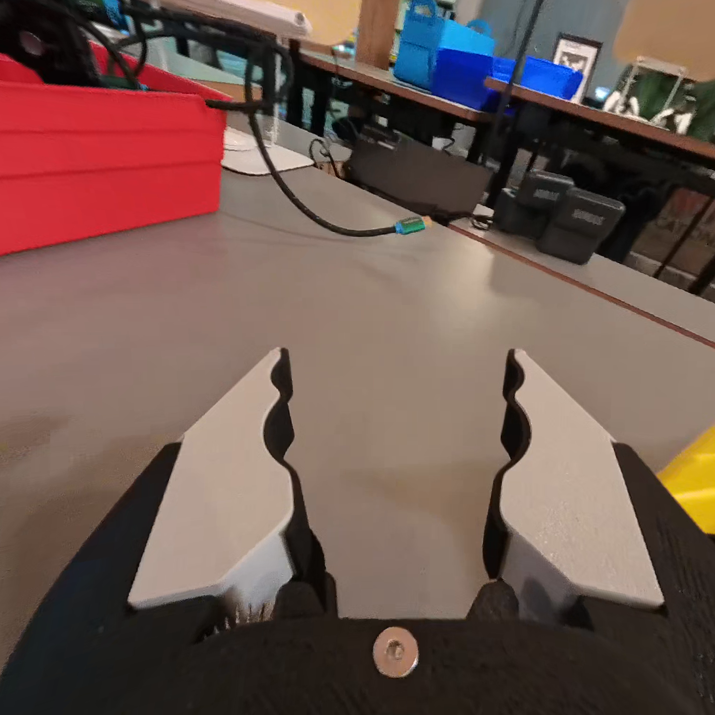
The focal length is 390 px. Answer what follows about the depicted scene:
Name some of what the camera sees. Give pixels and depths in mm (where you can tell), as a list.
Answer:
- red bin (76, 164): 306 mm
- gray table (387, 300): 351 mm
- black cable (297, 204)

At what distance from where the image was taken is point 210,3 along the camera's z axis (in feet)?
1.673

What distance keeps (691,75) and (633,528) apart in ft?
5.791

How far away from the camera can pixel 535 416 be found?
92mm

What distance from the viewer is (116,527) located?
74 mm

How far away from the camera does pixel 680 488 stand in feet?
0.465

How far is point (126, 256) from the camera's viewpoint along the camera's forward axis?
1.095ft

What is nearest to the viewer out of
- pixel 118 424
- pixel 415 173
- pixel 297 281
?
pixel 118 424

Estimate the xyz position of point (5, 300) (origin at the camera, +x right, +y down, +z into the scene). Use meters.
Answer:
(-0.211, -0.033, 0.267)

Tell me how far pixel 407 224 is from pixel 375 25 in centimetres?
285.7

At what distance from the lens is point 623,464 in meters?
0.076

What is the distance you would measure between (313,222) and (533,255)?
0.297 metres

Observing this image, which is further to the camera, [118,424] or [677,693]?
[118,424]

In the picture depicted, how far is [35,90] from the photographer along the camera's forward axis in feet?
0.873

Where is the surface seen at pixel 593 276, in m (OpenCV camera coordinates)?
(0.325, -0.109, 0.504)

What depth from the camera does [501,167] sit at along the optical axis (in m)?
1.918

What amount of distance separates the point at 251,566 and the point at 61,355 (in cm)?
22.7

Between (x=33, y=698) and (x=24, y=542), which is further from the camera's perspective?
(x=24, y=542)
